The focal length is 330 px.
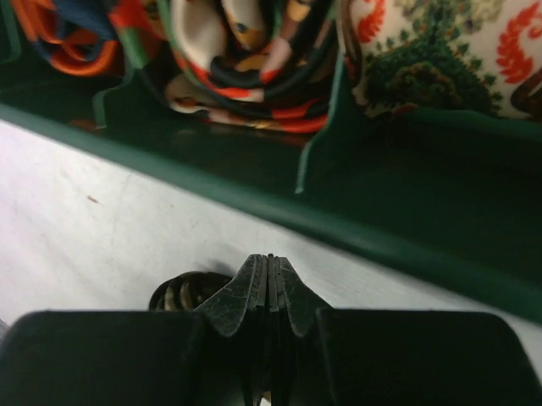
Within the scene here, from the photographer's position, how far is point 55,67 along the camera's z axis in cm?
10.8

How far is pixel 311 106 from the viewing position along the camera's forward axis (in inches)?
3.34

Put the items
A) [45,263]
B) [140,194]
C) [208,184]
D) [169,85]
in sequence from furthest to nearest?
[45,263], [140,194], [169,85], [208,184]

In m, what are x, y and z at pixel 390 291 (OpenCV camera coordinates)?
(0.055, 0.040, 0.149)

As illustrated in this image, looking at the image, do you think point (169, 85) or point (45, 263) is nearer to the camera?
point (169, 85)

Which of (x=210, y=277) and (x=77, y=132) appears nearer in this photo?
(x=77, y=132)

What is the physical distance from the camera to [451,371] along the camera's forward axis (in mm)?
28

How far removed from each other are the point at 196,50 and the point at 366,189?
0.047 metres

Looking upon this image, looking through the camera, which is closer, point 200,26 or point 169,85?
point 200,26

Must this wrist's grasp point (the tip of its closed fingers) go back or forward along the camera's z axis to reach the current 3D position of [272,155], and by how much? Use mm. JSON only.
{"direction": "back", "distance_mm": 72}

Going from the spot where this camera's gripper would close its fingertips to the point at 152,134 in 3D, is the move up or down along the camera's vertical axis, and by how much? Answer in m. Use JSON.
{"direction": "up", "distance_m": 0.036}

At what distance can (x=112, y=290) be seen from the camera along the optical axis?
11.63 inches

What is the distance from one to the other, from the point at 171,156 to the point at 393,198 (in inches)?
1.86

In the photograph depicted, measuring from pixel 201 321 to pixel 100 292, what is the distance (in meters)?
0.326

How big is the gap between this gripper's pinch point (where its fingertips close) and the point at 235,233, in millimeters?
42

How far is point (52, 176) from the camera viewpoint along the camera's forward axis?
276mm

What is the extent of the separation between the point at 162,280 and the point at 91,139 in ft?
0.597

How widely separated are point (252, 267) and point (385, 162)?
0.057m

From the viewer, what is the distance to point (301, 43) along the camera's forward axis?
2.54 inches

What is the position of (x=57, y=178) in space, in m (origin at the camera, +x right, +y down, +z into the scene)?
(-0.176, -0.019, 0.274)

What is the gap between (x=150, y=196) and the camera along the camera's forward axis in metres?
0.216

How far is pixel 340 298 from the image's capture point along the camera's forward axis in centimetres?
16.6

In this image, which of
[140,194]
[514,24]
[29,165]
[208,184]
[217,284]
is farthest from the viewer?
[29,165]

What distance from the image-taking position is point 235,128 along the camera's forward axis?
92 mm

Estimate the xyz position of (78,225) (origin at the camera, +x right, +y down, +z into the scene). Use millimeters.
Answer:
(-164, 20, 285)

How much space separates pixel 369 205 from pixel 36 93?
0.114m

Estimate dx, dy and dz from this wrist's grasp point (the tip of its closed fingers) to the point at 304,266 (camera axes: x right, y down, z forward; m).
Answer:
(0.021, 0.015, 0.021)
